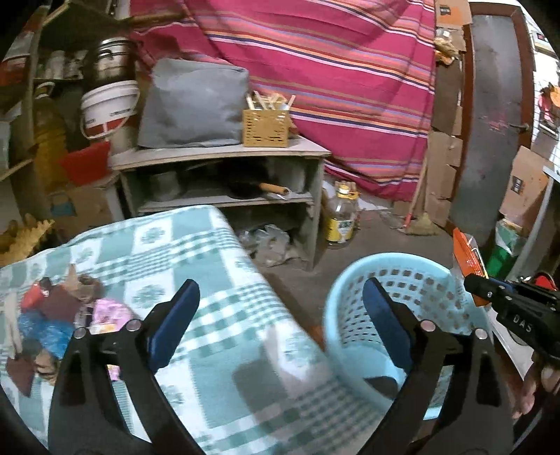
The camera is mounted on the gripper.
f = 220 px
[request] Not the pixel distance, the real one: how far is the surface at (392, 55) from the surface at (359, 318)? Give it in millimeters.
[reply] 1357 millimeters
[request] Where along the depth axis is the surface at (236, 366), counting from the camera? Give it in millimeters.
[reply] 175 millimeters
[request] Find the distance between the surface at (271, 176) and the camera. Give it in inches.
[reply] 35.8 inches
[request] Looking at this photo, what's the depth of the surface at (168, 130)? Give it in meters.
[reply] 0.719 meters
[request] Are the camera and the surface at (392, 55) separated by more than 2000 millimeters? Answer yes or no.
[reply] no
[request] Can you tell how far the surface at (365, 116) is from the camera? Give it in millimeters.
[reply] 1020 millimeters
